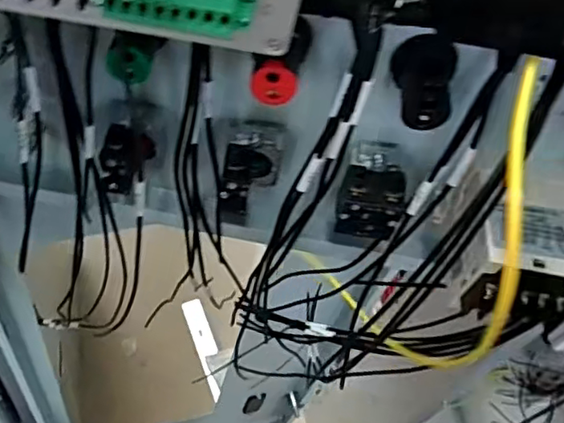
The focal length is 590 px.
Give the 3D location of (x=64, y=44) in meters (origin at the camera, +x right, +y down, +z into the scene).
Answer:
(-0.106, -0.081, 0.278)

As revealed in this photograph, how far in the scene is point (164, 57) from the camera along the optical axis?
31.0 cm

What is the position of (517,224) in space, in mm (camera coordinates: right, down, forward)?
(84, 6, 237)

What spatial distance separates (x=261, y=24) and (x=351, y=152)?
0.15m

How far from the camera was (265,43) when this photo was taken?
20.0cm

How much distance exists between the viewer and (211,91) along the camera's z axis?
12.27 inches

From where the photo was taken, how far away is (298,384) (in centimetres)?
108.2

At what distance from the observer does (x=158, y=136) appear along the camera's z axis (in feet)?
1.08

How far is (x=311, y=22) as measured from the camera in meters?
0.28

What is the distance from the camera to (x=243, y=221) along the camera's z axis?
1.252 ft

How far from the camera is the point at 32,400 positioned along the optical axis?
68.3cm

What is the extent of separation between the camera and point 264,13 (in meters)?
0.19

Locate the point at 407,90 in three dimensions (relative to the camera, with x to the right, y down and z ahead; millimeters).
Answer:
(53, -52, 278)
